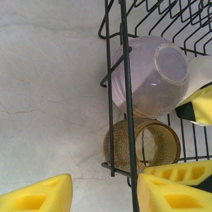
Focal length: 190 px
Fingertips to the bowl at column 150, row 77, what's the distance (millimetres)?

About 141 millimetres.

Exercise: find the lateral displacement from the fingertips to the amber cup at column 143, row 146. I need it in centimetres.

Roughly 5.5 centimetres to the right for the amber cup at column 143, row 146.

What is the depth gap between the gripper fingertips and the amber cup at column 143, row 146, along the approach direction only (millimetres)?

About 141 millimetres, forward only.

